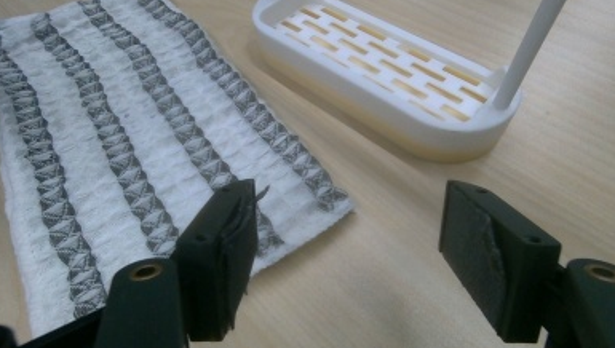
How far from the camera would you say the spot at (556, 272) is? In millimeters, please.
67 millimetres
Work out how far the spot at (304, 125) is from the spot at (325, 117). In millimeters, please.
13 millimetres
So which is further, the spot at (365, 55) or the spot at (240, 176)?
the spot at (365, 55)
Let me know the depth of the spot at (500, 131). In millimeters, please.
163 millimetres
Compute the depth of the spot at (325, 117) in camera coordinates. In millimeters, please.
199 millimetres
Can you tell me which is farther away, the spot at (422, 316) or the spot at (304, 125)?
the spot at (304, 125)
